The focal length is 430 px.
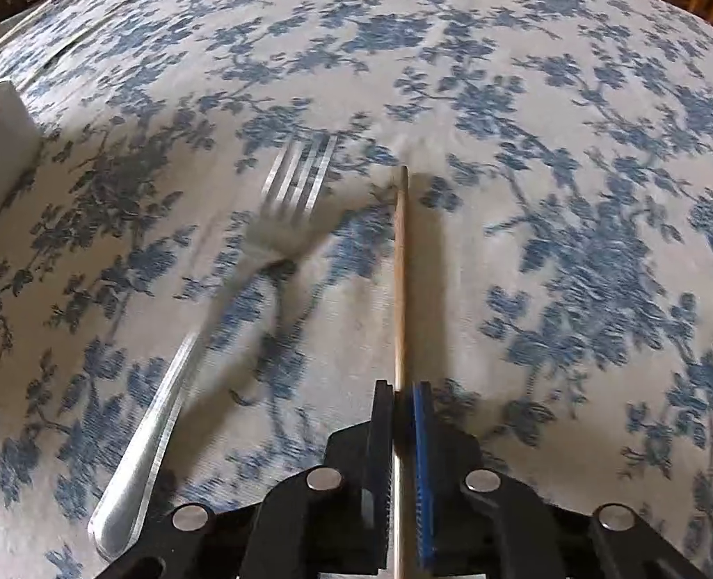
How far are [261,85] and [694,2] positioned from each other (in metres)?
0.73

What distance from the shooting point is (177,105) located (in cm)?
22.1

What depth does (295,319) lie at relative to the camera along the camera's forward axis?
5.73 inches

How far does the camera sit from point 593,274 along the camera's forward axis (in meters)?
0.15

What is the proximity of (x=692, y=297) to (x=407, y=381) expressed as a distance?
12.5cm

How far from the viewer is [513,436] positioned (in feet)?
0.39

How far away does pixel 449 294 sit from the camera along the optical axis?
0.480 feet

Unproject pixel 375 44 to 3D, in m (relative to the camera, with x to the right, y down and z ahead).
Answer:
(0.008, -0.155, 0.241)

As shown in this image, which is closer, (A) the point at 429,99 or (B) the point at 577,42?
(A) the point at 429,99

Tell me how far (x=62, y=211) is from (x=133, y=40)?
0.21 metres

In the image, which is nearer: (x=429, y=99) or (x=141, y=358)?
(x=141, y=358)

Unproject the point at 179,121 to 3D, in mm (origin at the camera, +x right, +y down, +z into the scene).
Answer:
(-101, -93, 212)

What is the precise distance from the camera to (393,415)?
4.15 inches

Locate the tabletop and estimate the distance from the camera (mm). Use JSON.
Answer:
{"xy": [613, 135], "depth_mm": 189}

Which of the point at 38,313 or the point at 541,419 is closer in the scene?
the point at 541,419

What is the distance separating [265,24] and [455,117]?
0.18 meters

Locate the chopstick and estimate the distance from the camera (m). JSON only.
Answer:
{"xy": [401, 267], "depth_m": 0.151}

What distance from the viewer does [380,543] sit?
0.224ft

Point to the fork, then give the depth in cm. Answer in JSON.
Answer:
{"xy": [279, 230], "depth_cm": 16.5}

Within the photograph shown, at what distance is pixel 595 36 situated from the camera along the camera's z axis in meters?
0.26
